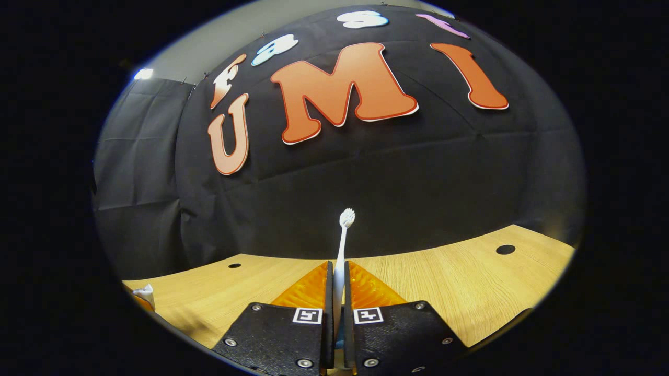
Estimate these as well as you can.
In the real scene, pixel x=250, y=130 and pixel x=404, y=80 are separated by 47.1 centimeters, point to point.
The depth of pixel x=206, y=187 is 50.5 centimeters.
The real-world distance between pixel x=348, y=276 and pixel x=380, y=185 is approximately 29.8 centimeters.
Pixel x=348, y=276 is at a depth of 11.5 centimeters.
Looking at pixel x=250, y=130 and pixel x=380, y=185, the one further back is pixel x=250, y=130.
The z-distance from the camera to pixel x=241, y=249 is 57.3 centimeters.
